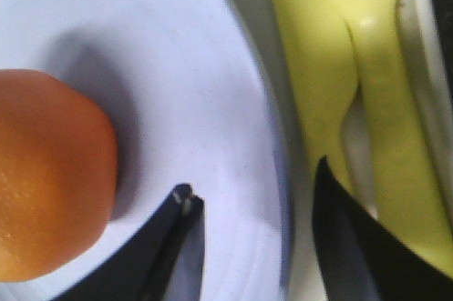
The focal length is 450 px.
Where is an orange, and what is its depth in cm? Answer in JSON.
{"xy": [37, 157], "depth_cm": 13.5}
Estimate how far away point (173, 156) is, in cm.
16.5
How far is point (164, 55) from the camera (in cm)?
16.0
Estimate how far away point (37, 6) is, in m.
0.194
